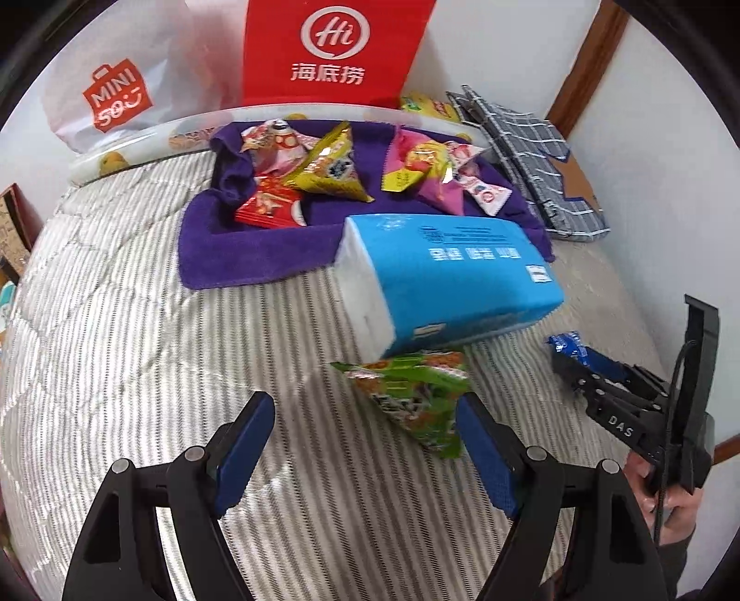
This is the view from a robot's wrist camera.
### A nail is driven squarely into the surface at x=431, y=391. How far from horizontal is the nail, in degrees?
44°

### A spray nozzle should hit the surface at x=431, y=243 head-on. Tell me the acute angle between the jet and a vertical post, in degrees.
1°

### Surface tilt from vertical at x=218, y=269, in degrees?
19°

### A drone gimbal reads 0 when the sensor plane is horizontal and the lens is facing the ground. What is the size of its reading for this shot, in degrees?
36°

